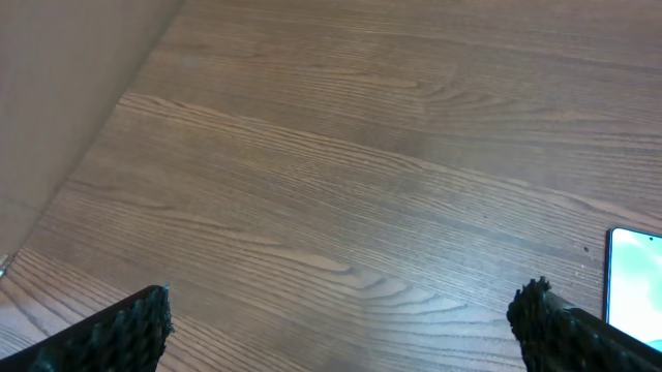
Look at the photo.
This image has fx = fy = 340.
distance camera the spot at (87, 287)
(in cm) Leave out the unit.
44.5
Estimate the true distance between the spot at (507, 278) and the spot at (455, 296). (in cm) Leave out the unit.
6.1
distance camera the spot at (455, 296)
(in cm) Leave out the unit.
37.5
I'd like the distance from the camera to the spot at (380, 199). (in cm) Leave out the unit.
43.0
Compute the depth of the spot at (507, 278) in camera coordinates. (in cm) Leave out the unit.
37.4
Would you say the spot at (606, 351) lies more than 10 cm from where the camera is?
nope
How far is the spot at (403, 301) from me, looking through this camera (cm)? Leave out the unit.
38.1
